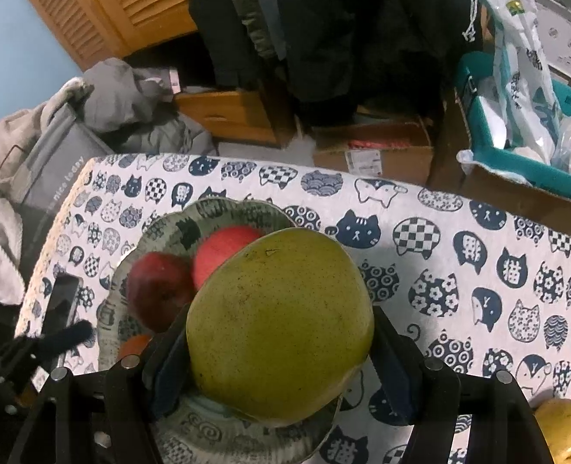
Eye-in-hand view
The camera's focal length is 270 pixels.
(1) How far off is the plate at pixel (x=224, y=449) from whoever took this picture? If it isn't there, say "skip".
Solution: 17.5 cm
(2) Is it pixel (x=369, y=184) or pixel (x=51, y=242) that's closer to the camera?
Solution: pixel (x=369, y=184)
(3) Give the pixel coordinates of the large green fruit. If it isn't there, say "skip".
Solution: (x=280, y=329)
